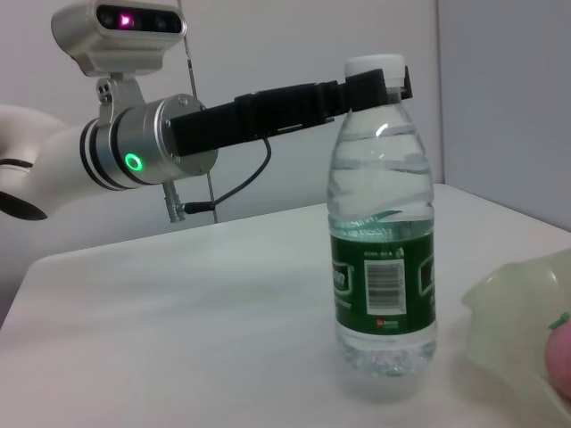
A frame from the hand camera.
the depth at the surface at (x=341, y=261), in inches? Use a full sentence.

Relative to the camera, the surface at (x=341, y=261) sits at a depth of 13.2in.

distance camera the surface at (x=116, y=406)
[inches] Use a full sentence.

From where the picture was taken, the surface at (x=116, y=406) is about 15.4in away.

Let me check the distance from the surface at (x=116, y=406) to the surface at (x=199, y=135). [inches] Use a full sentence.

The segment joining the surface at (x=116, y=406) and the surface at (x=199, y=135) has a length of 8.1in.

What's the distance to the surface at (x=436, y=173) from the camera position, in inches? Use a full sentence.

The depth of the surface at (x=436, y=173) is 32.8in.

How far off is the surface at (x=319, y=245) from whoever took this picture, in inches? Use a full sentence.

The surface at (x=319, y=245) sits 25.3in from the camera.

What's the distance to the surface at (x=199, y=135) from the camera position, in inches? Use a full sentence.

The surface at (x=199, y=135) sits 13.1in from the camera.

